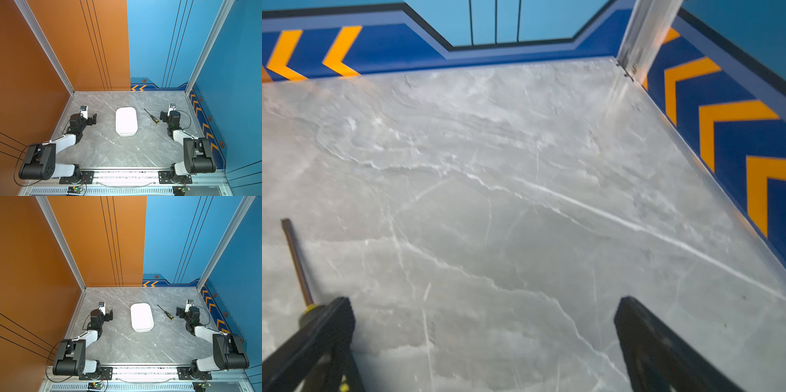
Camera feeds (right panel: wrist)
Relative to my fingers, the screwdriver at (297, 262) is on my left.
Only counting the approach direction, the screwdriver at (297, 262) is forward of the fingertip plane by 9.7 centimeters.
